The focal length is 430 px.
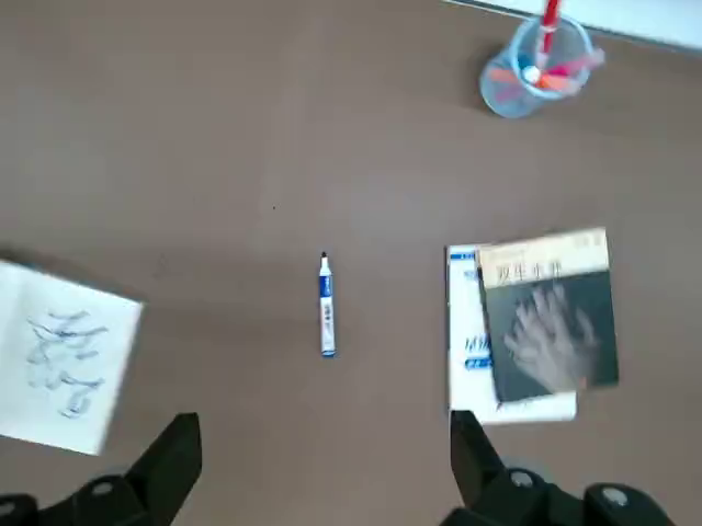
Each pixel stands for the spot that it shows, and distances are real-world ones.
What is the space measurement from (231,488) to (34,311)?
34.2 cm

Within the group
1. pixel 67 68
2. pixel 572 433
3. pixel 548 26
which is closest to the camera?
pixel 548 26

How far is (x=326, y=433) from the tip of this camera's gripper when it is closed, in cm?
44.8

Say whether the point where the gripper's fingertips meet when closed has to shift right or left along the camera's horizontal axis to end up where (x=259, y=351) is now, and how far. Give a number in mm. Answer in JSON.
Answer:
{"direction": "left", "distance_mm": 114}

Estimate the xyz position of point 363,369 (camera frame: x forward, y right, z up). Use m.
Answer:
(0.565, 0.015, -0.140)

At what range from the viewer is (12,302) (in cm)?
53.0

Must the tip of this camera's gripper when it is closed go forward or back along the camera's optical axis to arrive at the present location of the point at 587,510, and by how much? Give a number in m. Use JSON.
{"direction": "back", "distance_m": 0.065}

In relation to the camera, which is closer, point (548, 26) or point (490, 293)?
point (548, 26)

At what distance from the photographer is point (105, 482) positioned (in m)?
0.096

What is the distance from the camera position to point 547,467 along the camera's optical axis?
1.924 feet

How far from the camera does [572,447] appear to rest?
58.6 centimetres

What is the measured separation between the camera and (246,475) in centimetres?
56.7

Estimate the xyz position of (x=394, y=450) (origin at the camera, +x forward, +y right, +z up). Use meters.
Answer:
(0.574, 0.057, -0.253)

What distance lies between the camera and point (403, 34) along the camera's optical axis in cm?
54.2

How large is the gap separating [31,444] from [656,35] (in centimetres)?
97.8

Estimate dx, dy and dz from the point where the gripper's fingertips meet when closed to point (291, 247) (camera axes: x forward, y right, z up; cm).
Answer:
(39.4, -7.1, 7.8)

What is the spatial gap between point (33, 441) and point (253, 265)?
14.23 inches

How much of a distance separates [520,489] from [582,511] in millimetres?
14

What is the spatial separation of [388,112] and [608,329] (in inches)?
15.86

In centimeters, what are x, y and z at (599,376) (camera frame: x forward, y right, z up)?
(56.1, 32.9, -14.8)

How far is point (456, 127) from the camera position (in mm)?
552

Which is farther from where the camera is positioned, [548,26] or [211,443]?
[211,443]

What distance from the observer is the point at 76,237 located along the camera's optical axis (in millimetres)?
537

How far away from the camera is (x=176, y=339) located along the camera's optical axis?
21.70 inches

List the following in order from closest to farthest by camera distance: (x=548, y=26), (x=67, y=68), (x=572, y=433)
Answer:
(x=548, y=26) < (x=67, y=68) < (x=572, y=433)

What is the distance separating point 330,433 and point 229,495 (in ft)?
0.526

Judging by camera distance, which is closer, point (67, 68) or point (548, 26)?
point (548, 26)
